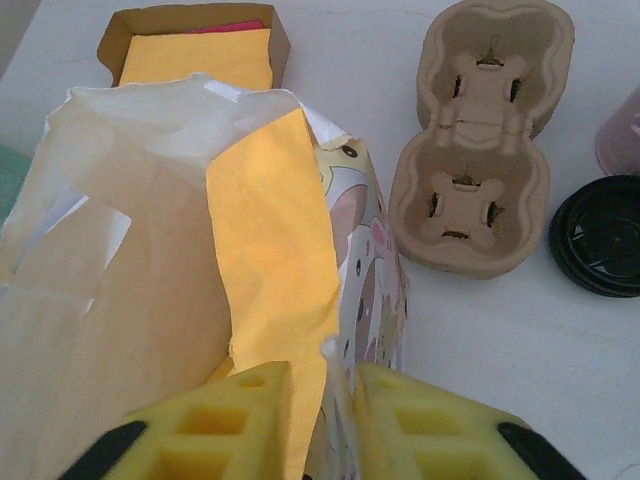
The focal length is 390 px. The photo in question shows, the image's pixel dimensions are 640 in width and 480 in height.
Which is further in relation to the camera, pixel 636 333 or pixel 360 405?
pixel 636 333

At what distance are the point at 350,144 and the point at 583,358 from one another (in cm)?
30.0

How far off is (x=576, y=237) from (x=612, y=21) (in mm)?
233

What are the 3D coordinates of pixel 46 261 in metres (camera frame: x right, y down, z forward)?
(-0.100, 0.008, 0.144)

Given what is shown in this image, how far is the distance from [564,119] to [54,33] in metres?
0.66

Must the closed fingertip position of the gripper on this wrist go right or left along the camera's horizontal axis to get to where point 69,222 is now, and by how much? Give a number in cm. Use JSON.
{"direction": "left", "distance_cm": 9.5}

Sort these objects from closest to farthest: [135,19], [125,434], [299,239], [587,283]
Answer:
[125,434], [299,239], [587,283], [135,19]

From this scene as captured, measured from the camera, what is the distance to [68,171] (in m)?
0.14

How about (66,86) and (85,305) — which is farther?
(66,86)

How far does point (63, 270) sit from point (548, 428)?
0.34 meters

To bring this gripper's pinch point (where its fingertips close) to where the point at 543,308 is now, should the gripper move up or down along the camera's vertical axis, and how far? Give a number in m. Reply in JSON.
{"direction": "down", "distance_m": 0.023}

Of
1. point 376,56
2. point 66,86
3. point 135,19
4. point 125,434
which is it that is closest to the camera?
point 125,434

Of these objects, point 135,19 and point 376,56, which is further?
point 135,19

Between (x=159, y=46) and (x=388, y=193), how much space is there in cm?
33.3

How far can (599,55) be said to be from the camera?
0.37m

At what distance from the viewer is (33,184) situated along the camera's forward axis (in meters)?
0.14

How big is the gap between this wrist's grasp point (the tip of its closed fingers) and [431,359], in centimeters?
26.6

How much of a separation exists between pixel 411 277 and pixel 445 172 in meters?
0.10

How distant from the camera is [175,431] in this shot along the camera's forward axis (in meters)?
0.06

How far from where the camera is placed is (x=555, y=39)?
0.29 metres

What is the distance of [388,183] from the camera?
381 mm

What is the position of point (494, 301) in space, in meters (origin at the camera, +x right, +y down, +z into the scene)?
(0.150, 0.052, 0.332)

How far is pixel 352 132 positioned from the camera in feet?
1.33

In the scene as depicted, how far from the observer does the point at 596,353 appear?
0.30 meters

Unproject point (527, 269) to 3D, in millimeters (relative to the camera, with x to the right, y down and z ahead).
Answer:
(178, 25, 332)

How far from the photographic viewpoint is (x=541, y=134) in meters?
0.36

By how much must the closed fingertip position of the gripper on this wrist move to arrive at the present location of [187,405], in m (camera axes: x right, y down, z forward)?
(-0.025, -0.004, -0.025)
